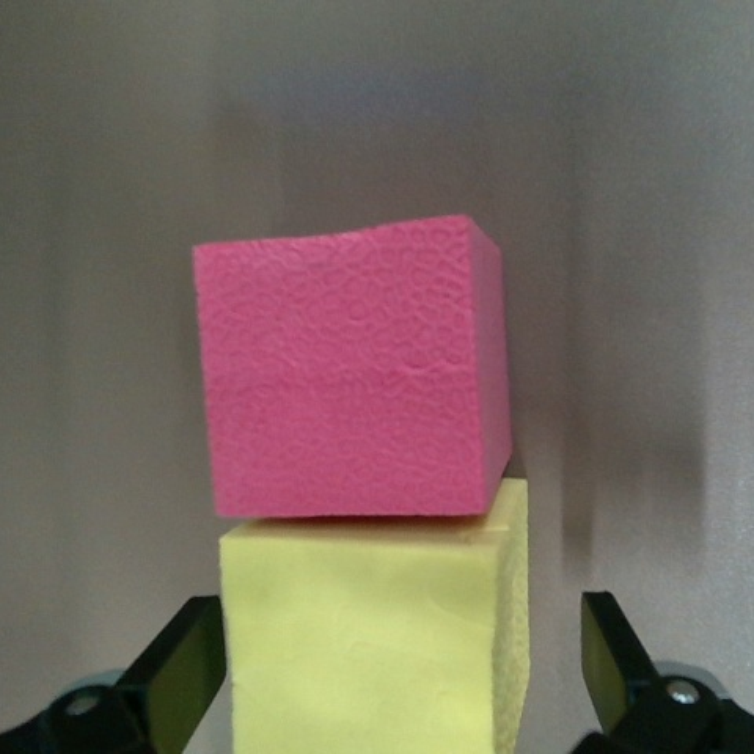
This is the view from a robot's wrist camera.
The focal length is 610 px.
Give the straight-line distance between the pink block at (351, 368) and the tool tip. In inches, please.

3.0 inches.

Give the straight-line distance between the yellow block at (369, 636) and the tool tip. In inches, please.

1.6 inches.

